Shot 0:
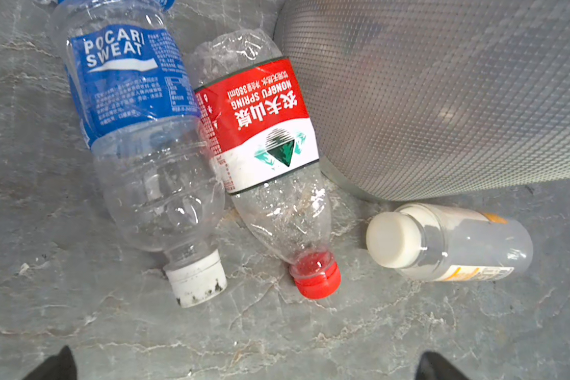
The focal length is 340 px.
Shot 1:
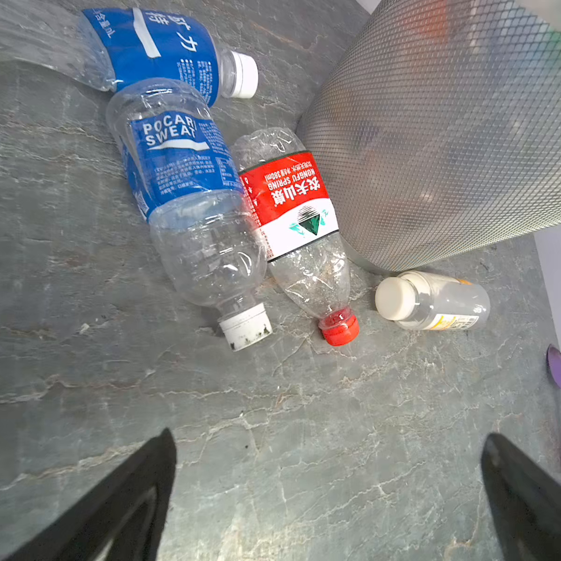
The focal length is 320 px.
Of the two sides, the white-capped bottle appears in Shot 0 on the right.
